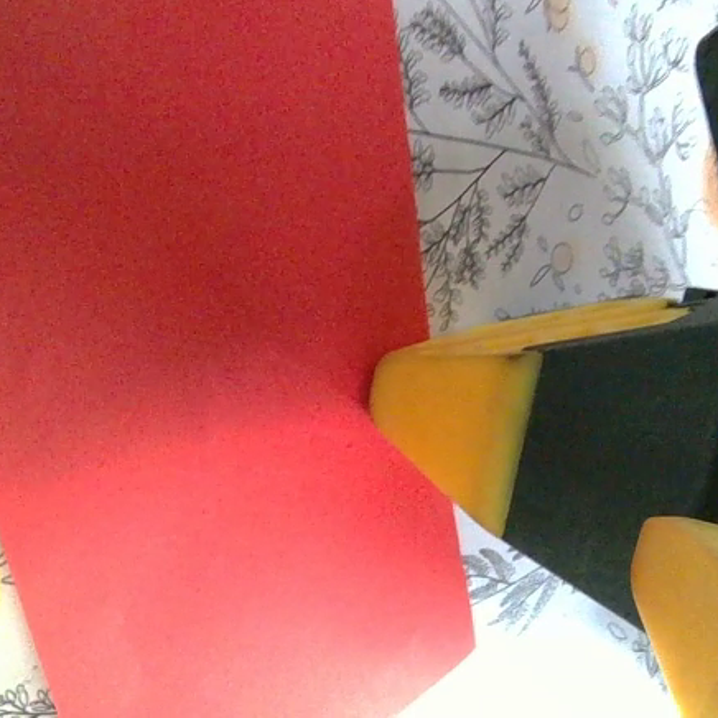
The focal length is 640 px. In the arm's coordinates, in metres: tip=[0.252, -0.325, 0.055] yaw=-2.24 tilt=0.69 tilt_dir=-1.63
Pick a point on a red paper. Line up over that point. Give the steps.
Red paper: pixel (165, 257)
Spot straight below the gripper: (202, 488)
Offset right in the image ≈ -0.006 m
Offset up in the image ≈ 0.045 m
Image right, in the arm's axes = (cos(yaw), sin(yaw)) = (cos(-2.24), sin(-2.24)) = (-0.620, -0.784)
Image up, in the arm's axes = (-sin(yaw), cos(yaw)) = (0.784, -0.620)
Move = offset right · image right + offset up · image up = -0.006 · (-0.620, -0.784) + 0.045 · (0.784, -0.620) = (0.039, -0.023) m
New position = tip + move = (0.252, -0.325) + (0.039, -0.023) = (0.291, -0.348) m
Distance to move = √(0.039² + (-0.023)²) = 0.045 m
Lined up before moving (within 0.02 m)? 0.045 ≥ 0.02, so no
